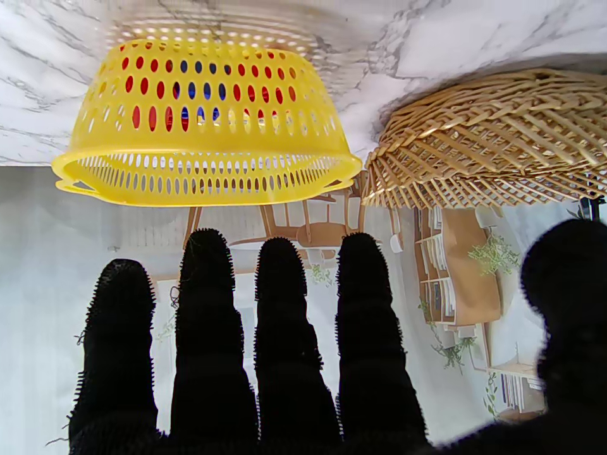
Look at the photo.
The actual distance between the spot at 494,390 and the spot at 98,148 is close to 46.9 inches.
Of the spot at 494,390 and the spot at 550,154, the one farther from the camera is the spot at 494,390.
In the real scene, the spot at 89,199 and the spot at 324,66 are separated by 22.2 inches, point to point.
From where the picture was taken, the spot at 33,309 is about 21.4 inches away.
The spot at 98,148 lies at roughly 5.5 inches from the camera.
The camera is separated from the spot at 89,199 by 24.1 inches.
Seen from the camera, the spot at 529,37 lies at a depth of 8.0 inches.
The range from the camera to the spot at 324,66 is 8.7 inches.
